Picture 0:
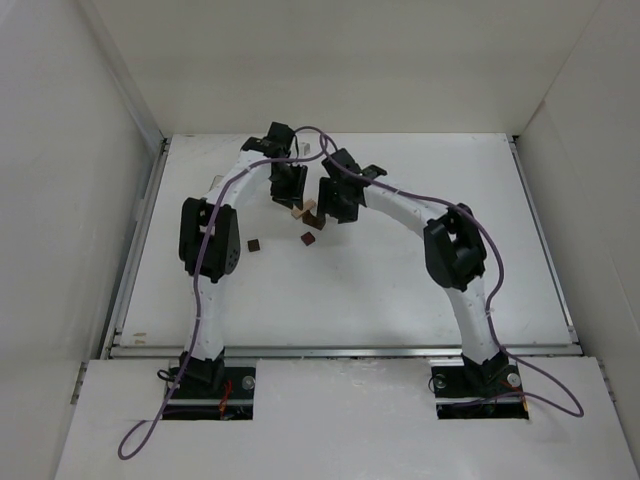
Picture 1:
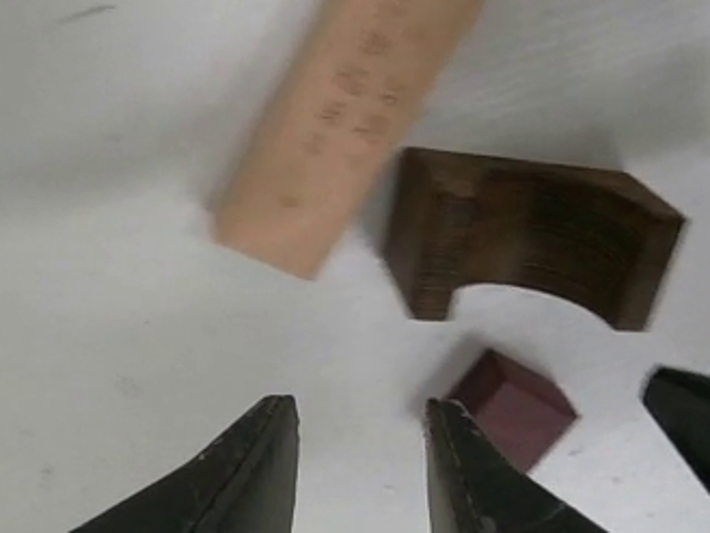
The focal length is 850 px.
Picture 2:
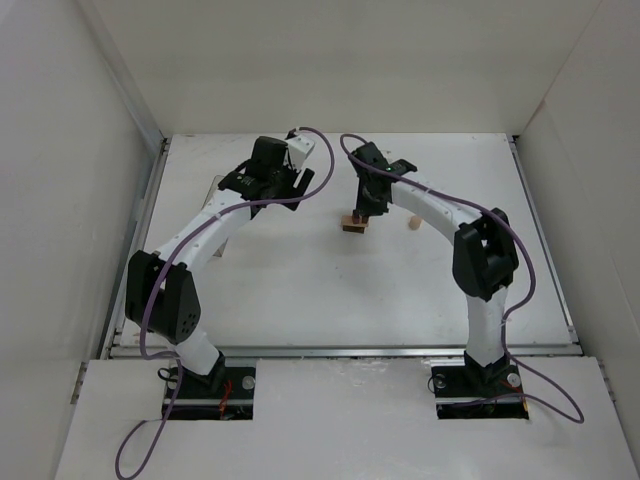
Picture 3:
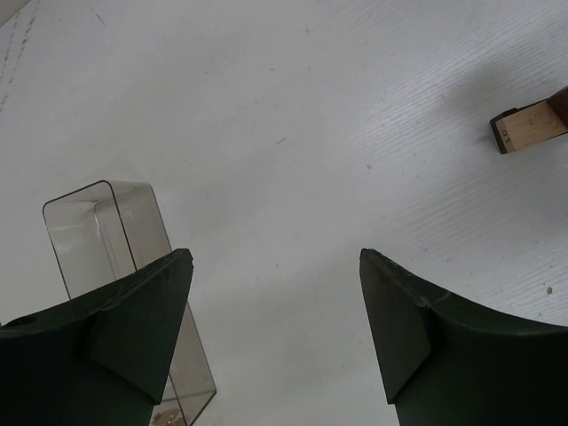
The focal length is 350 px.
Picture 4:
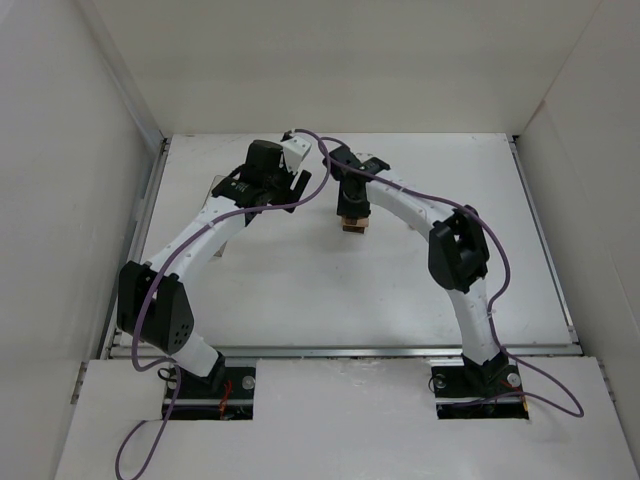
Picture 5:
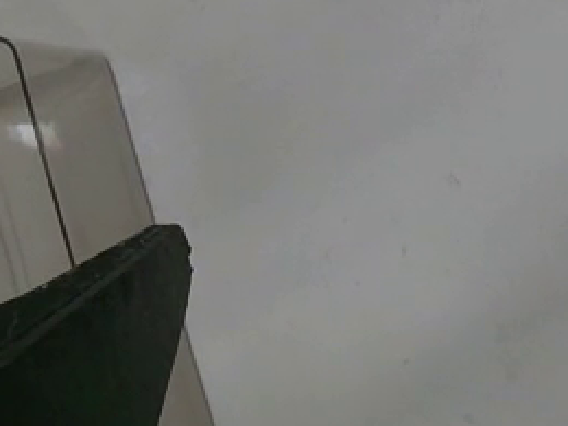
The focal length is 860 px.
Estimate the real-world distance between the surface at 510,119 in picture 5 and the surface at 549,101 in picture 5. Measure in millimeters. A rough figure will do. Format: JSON {"answer_mm": 16}
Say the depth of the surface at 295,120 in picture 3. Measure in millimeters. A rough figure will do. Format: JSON {"answer_mm": 310}
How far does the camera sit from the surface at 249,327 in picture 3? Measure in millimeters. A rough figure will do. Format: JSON {"answer_mm": 334}
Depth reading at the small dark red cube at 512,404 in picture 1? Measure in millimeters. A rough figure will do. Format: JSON {"answer_mm": 216}
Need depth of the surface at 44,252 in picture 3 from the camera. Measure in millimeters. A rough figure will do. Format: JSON {"answer_mm": 385}
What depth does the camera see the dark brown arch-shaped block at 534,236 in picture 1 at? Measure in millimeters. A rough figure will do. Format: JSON {"answer_mm": 192}
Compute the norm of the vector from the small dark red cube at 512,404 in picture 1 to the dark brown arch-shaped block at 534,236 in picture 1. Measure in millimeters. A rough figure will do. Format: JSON {"answer_mm": 49}
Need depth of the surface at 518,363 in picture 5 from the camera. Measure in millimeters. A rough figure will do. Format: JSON {"answer_mm": 318}
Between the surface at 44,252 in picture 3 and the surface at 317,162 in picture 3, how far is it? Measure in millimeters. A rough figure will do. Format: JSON {"answer_mm": 320}
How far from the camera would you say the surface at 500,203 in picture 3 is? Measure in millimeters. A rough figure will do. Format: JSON {"answer_mm": 278}
